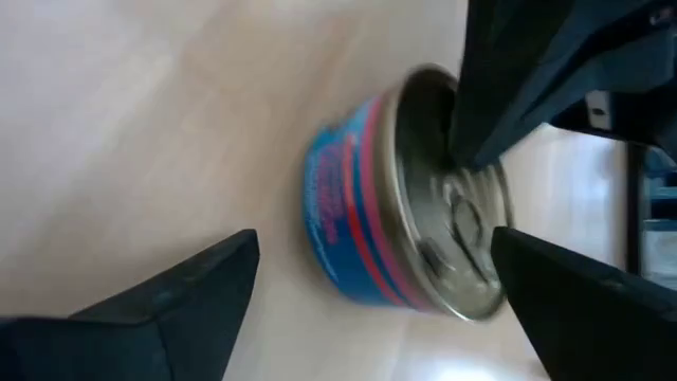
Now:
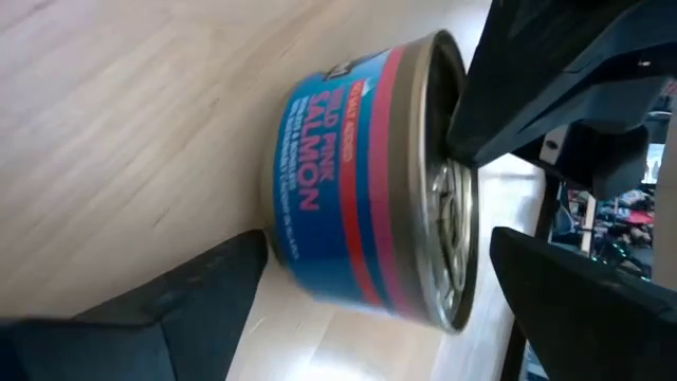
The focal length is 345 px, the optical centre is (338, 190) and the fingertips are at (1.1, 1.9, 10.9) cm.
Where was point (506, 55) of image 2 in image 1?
[489, 62]
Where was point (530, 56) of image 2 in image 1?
[508, 58]
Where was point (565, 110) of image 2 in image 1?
[566, 91]
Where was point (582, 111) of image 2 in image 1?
[591, 84]
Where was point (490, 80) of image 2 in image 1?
[476, 92]
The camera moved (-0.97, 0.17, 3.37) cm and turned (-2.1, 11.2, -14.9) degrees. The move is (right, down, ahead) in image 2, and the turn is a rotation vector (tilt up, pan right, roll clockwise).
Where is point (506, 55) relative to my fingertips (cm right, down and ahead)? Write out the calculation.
Same point in image 1: (489, 62)
Lens distortion: small
Without the rotation = (489, 62) rotated by (2.1, -11.2, 14.9) degrees = (443, 90)
Parallax in x = 443 - 506 = -63 px
Pixels from centre = 443 - 338 = 105 px
Depth = (focal length * move right - pixels from centre * move ahead) / parallax = (345 * (-0.97) - 105 * 3.37) / (-63) = (-334.65 - 353.85) / (-63) = -688.5 / (-63) = 10.9 cm
Right of the camera = (x - centre x) * depth / focal length = (506 - 338) * 10.9 / 345 = 5.3 cm
Down from the camera = (y - centre y) * depth / focal length = (55 - 190) * 10.9 / 345 = -4.3 cm
Offset = (right, down, depth) - fingertips = (5.3, -4.3, 10.9) - (1.1, 1.9, 10.9) = (4.2, -6.2, 0.0) cm
Between the fingers? no
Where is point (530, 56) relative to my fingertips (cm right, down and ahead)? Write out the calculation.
Same point in image 1: (508, 58)
Lens distortion: small
Without the rotation = (508, 58) rotated by (2.1, -11.2, 14.9) degrees = (460, 91)
Parallax in x = 460 - 530 = -70 px
Pixels from centre = 460 - 338 = 122 px
Depth = (focal length * move right - pixels from centre * move ahead) / parallax = (345 * (-0.97) - 122 * 3.37) / (-70) = (-334.65 - 411.14) / (-70) = -745.79 / (-70) = 10.7 cm
Right of the camera = (x - centre x) * depth / focal length = (530 - 338) * 10.7 / 345 = 6.0 cm
Down from the camera = (y - centre y) * depth / focal length = (56 - 190) * 10.7 / 345 = -4.2 cm
Offset = (right, down, depth) - fingertips = (6.0, -4.2, 10.7) - (1.1, 1.9, 10.9) = (4.9, -6.1, -0.2) cm
Between the fingers? no
